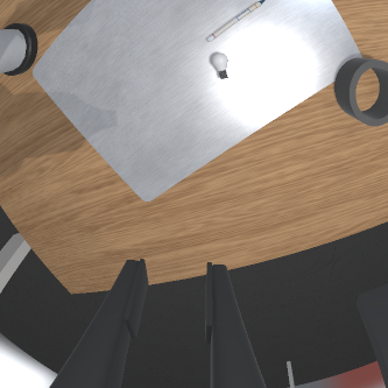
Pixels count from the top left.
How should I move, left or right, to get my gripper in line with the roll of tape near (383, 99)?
Going by the photo, right.
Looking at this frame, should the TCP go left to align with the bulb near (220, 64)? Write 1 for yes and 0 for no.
0
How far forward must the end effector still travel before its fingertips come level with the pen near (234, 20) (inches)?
The pen near (234, 20): 11.1 inches.
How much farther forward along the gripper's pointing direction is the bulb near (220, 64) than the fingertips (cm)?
About 27.1 centimeters along the axis.
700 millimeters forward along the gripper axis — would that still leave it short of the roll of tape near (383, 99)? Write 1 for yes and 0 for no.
0
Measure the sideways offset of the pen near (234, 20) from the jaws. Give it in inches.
1.9 inches right, approximately.
